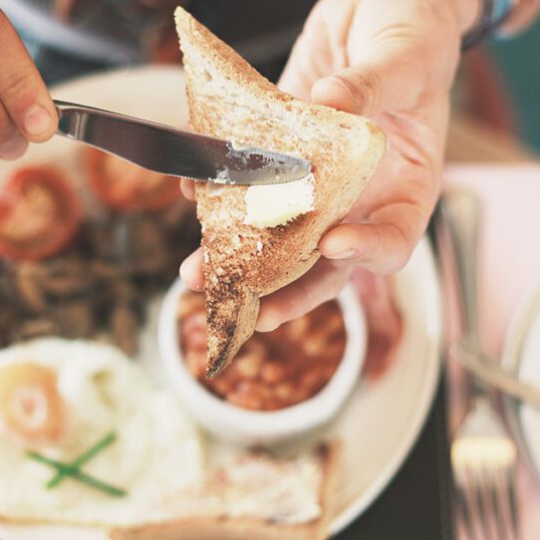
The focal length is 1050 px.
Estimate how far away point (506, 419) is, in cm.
49.6
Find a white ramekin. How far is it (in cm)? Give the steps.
Pixel: (262, 421)
Edges: (167, 381), (356, 383)
Size in pixels = sqrt((356 - 167)^2 + (383 - 381)^2) = 189 px
Actual size: about 8.8 cm
Distance from the camera = focal length * actual size / size in pixels = 1050 * 8.8 / 189 = 48.9 cm
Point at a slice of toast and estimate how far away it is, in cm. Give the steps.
Pixel: (225, 208)
Edges: (219, 371), (265, 78)
Size in pixels = sqrt((265 - 219)^2 + (371 - 78)^2) = 297 px
Actual size: about 11.3 cm
Distance from the camera = focal length * actual size / size in pixels = 1050 * 11.3 / 297 = 39.9 cm
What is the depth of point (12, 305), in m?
0.542
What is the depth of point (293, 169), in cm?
39.5
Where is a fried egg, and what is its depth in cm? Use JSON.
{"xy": [68, 427], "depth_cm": 50.3}
